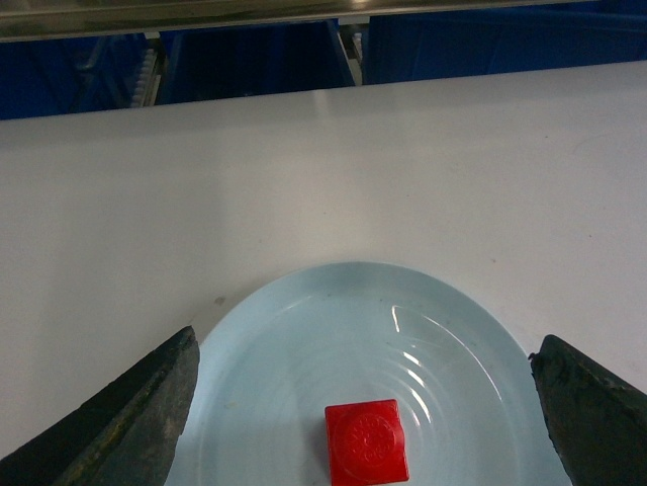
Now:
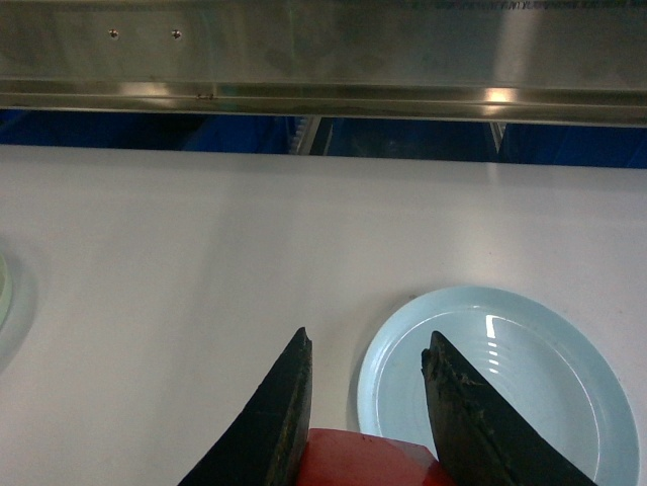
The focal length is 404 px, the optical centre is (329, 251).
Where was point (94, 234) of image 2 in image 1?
out of view
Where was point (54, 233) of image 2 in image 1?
out of view
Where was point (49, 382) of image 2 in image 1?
out of view
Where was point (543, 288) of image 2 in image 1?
[399, 247]
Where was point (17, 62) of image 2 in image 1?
out of view
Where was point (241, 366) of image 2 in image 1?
out of view
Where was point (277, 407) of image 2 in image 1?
on the gripper
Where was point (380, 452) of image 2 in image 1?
on the gripper
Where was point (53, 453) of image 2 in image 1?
out of view
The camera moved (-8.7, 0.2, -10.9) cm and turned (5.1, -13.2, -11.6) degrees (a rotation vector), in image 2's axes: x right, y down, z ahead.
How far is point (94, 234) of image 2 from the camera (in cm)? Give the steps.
Same point in image 1: out of view, so can't triangulate
Depth: about 41.5 cm
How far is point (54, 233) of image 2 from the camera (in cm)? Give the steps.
Same point in image 1: out of view, so can't triangulate
Depth: about 41.9 cm
